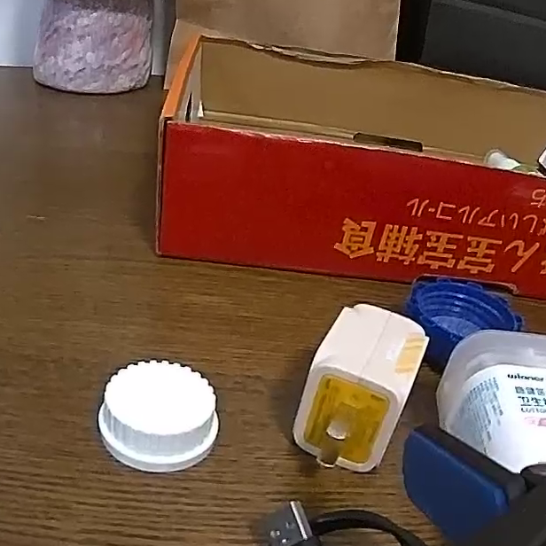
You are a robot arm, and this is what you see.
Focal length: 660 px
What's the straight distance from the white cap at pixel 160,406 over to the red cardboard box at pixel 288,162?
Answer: 13.4 cm
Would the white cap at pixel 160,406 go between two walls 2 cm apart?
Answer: No
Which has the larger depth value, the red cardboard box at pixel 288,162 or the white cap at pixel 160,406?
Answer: The red cardboard box
